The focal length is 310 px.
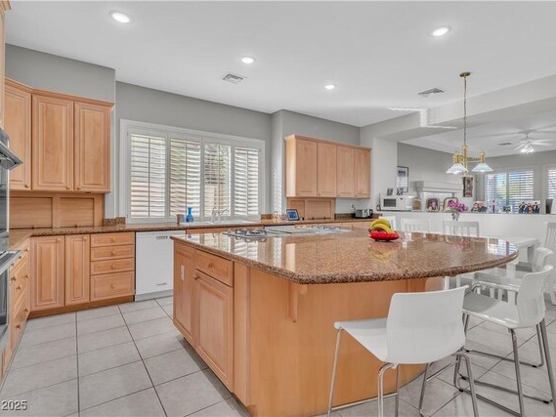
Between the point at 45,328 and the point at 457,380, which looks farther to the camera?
the point at 45,328

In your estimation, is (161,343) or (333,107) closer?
(161,343)

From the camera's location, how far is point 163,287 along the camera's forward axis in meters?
3.80

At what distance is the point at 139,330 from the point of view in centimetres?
285

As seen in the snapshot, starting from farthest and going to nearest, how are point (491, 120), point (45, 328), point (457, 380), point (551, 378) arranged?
point (491, 120) > point (45, 328) > point (457, 380) > point (551, 378)

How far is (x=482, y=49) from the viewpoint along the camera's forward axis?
316 cm

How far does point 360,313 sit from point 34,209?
11.8ft

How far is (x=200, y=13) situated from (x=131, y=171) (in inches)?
90.5

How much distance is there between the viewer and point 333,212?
6173 millimetres

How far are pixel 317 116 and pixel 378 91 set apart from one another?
1521 mm

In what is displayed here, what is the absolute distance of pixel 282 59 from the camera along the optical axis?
3.46 meters

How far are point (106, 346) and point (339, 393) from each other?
6.22ft

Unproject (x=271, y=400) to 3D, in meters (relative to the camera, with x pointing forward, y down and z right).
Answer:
(1.58, 0.97, -0.03)

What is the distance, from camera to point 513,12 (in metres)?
2.57

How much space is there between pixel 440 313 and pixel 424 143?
24.3 feet

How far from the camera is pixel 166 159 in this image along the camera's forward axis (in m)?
4.46

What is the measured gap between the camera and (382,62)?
3.51 metres

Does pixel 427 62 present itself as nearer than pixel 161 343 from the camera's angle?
No

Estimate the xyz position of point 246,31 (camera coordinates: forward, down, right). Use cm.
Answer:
(293, -166, -29)

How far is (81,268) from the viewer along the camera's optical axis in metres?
3.30

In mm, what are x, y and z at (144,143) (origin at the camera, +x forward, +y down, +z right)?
(4286, -890, -1818)

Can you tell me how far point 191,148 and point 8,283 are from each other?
122 inches

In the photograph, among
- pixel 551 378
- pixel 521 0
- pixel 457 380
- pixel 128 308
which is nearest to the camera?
pixel 551 378
